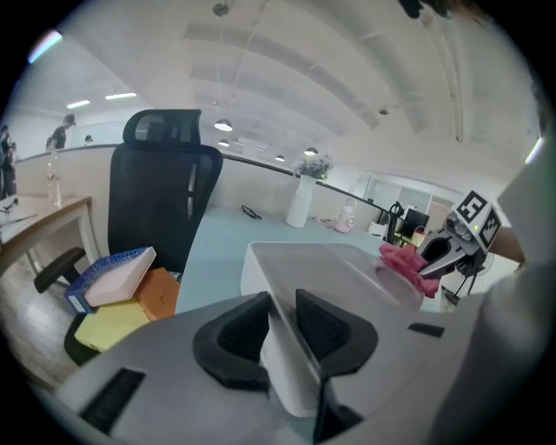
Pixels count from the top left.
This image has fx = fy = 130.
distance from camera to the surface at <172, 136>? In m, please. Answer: The camera is 0.339 metres from the surface at <172, 136>.
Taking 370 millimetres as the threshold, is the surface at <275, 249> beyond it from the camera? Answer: No
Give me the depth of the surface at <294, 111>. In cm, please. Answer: It's roughly 316.9 centimetres from the lens.
